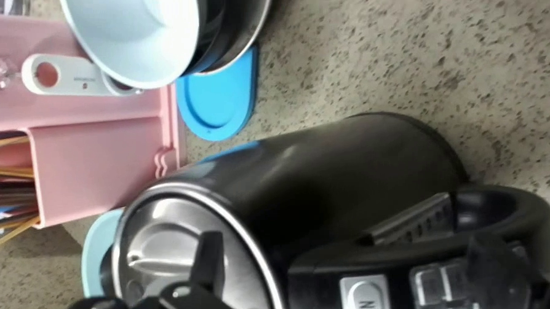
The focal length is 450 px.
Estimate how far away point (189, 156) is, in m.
0.54
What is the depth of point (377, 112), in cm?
38.3
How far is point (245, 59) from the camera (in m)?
0.45
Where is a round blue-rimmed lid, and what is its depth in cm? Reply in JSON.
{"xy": [215, 95], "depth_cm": 48.7}
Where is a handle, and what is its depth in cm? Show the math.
Location: (59, 75)
Edges: (80, 95), (82, 57)
Apparent span = sqrt((82 - 80)^2 + (95 - 57)^2) = 38 px
True span ≈ 3.5 cm
Depth = focal length * true span / apparent span = 450 * 3.5 / 38 = 41.4 cm
